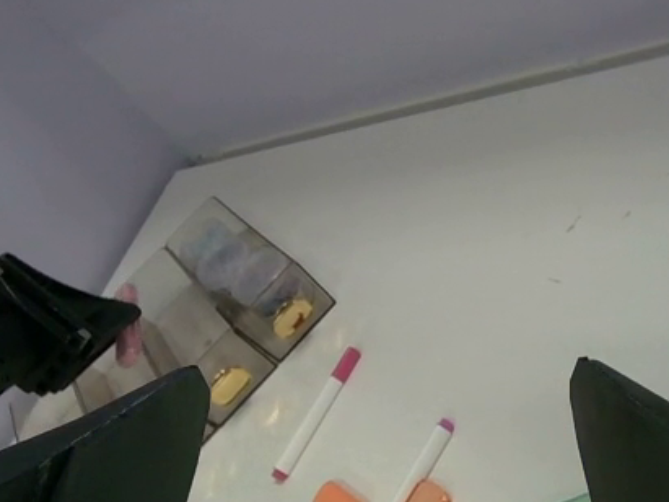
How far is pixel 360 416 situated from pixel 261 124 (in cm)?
53.1

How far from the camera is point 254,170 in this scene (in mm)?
867

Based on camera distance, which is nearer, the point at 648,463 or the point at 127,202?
the point at 648,463

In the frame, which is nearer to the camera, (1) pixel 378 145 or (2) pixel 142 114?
(1) pixel 378 145

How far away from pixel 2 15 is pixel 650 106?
77.0 centimetres

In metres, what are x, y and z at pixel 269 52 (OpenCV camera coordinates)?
(-0.076, -0.237, 0.806)

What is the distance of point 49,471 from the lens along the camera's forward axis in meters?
0.089

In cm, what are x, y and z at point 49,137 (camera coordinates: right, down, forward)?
(-36.6, -14.5, 89.0)

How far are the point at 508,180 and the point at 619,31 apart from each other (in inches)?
7.65

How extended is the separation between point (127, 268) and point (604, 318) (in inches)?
26.32

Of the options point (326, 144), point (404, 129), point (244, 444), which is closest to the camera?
point (244, 444)

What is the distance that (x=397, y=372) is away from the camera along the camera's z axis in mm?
507

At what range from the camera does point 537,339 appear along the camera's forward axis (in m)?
0.447

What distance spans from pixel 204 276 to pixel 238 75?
0.311 metres

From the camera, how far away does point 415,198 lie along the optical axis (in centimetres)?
63.2

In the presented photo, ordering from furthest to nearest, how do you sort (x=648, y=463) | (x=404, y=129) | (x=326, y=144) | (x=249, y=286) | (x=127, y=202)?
(x=127, y=202) > (x=326, y=144) > (x=404, y=129) > (x=249, y=286) > (x=648, y=463)

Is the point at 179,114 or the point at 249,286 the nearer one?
the point at 249,286

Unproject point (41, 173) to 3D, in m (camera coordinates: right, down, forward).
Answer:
(-0.372, -0.097, 0.877)

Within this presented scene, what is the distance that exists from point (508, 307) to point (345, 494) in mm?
183

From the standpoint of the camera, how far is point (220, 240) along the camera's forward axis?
27.34 inches

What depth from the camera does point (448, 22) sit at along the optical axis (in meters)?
0.675

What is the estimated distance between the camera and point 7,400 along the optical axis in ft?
2.659

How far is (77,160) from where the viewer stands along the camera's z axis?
91.5 cm
